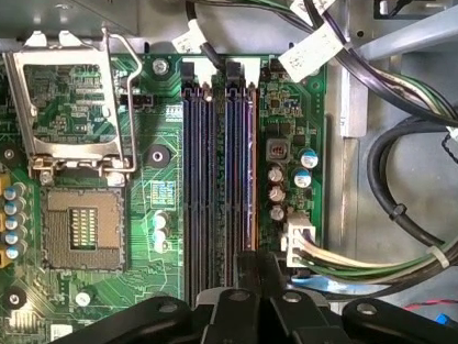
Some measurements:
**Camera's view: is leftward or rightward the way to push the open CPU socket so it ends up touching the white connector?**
rightward

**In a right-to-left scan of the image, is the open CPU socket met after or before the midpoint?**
after

